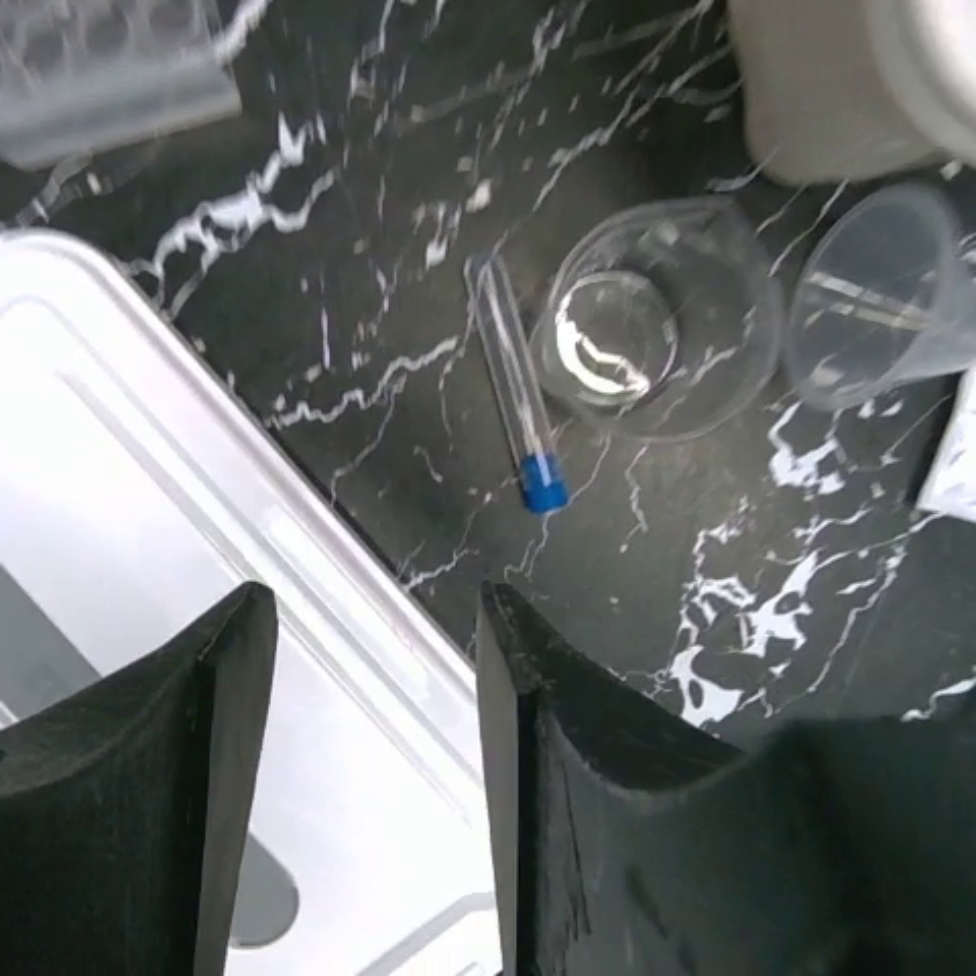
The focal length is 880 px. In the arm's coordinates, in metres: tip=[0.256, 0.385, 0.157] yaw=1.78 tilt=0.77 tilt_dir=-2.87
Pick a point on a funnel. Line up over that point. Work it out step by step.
Funnel: at (897, 324)
Spot straight below the gripper: (413, 505)
Error right in the picture ≈ 0.153 m
Error up in the picture ≈ 0.058 m
Picture right, in the arm's axes = (cos(yaw), sin(yaw)) = (cos(1.78), sin(1.78)) = (-0.208, 0.978)
Picture up, in the arm's axes = (-sin(yaw), cos(yaw)) = (-0.978, -0.208)
Move = error right · picture right + error up · picture up = 0.153 · (-0.208, 0.978) + 0.058 · (-0.978, -0.208) = (-0.089, 0.138) m
Target = tip + move = (0.256, 0.385) + (-0.089, 0.138) = (0.167, 0.523) m
Length of the move = √((-0.089)² + 0.138²) = 0.164 m
Lined up to begin with (within 0.02 m)? 0.164 ≥ 0.02, so no
